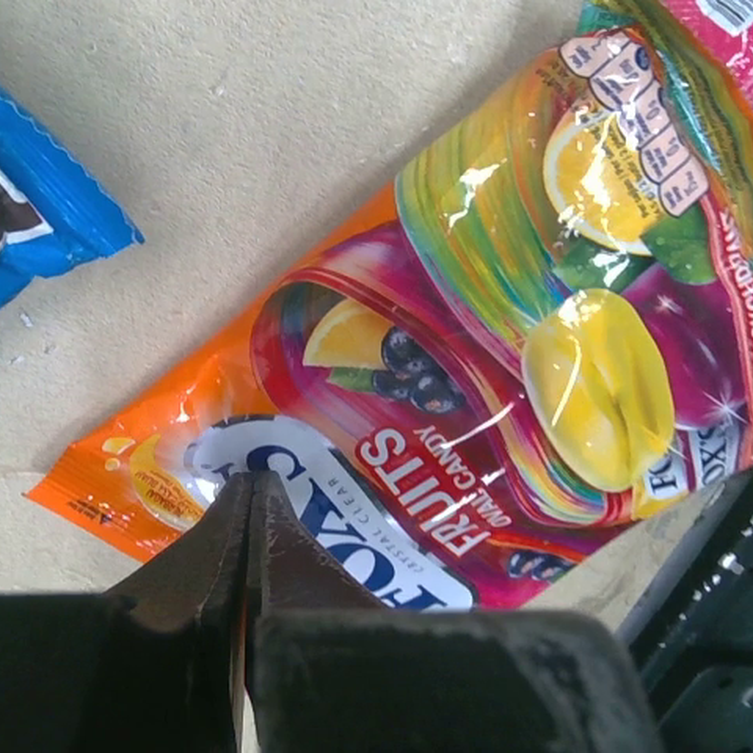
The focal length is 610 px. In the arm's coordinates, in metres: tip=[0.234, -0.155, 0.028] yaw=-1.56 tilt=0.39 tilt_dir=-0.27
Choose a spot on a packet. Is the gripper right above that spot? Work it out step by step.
Packet: pixel (526, 352)
Spot straight below the gripper: (250, 450)
Error right in the image ≈ 0.056 m
Error up in the image ≈ 0.037 m
Image right, in the arm's axes = (cos(yaw), sin(yaw)) = (cos(-1.56), sin(-1.56)) = (0.011, -1.000)
Image up, in the arm's axes = (-sin(yaw), cos(yaw)) = (1.000, 0.011)
Move = error right × image right + error up × image up = 0.056 × (0.011, -1.000) + 0.037 × (1.000, 0.011) = (0.038, -0.056) m
Goal = tip + move = (0.234, -0.155) + (0.038, -0.056) = (0.272, -0.211) m
Length of the move = √(0.038² + (-0.056)²) = 0.068 m
Lined up (within 0.02 m)? 0.068 ≥ 0.02, so no
